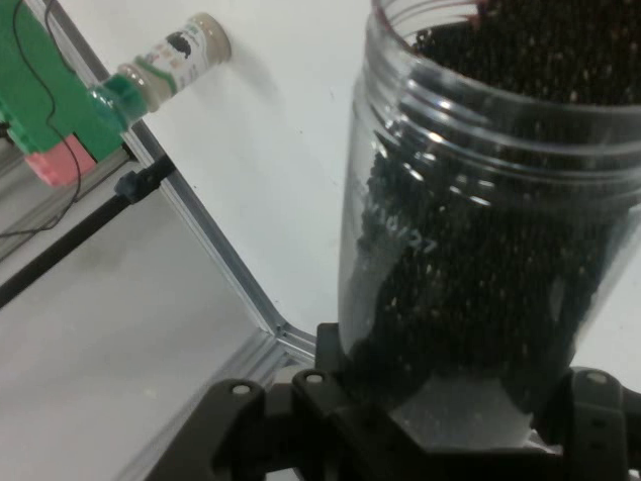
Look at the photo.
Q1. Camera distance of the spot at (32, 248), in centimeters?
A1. 221.2 centimeters

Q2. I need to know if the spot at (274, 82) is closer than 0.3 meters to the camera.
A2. Nope

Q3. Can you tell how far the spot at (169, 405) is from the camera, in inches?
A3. 46.8 inches

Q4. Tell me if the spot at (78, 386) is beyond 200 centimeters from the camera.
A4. Nope

